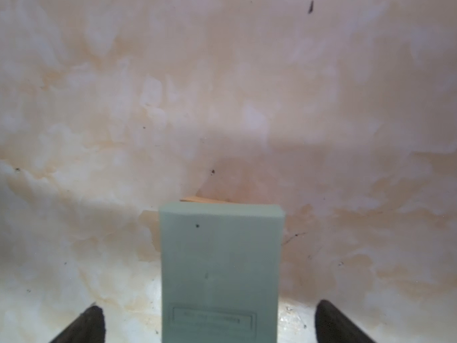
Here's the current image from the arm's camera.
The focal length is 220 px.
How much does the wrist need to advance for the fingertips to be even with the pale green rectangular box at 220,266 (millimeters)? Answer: Approximately 5 millimeters.
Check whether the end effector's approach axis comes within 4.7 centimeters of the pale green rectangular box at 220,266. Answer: Yes.
